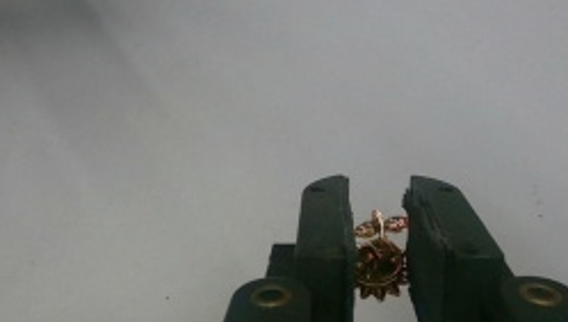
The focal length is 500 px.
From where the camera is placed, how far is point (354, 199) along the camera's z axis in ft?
0.540

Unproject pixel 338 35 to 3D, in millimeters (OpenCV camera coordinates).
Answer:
(23, -52, 208)

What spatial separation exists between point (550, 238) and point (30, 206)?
0.178 m

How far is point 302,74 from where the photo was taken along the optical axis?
0.655 ft

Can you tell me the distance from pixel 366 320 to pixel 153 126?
0.110 m

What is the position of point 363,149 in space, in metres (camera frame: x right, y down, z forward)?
(0.029, -0.004, 0.175)

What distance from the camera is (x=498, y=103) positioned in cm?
17.6

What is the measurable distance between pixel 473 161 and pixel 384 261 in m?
0.089

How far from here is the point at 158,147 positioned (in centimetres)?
19.2

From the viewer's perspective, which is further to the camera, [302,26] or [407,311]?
[302,26]

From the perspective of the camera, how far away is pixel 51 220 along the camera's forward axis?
0.182m

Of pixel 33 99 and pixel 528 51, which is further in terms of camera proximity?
pixel 33 99

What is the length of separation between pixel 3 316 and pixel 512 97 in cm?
18.9

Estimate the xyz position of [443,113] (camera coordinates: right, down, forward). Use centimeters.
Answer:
(5.9, -1.8, 17.8)

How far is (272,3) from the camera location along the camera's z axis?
22.6 cm

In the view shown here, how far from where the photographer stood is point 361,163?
0.172 m

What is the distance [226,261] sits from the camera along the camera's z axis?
16.1 centimetres

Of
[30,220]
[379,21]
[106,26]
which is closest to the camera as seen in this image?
[30,220]

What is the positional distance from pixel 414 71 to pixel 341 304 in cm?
13.8

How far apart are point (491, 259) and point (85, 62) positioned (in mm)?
201

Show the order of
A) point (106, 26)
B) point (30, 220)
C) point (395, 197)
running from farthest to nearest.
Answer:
point (106, 26) → point (30, 220) → point (395, 197)

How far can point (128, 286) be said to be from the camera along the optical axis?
6.38 inches
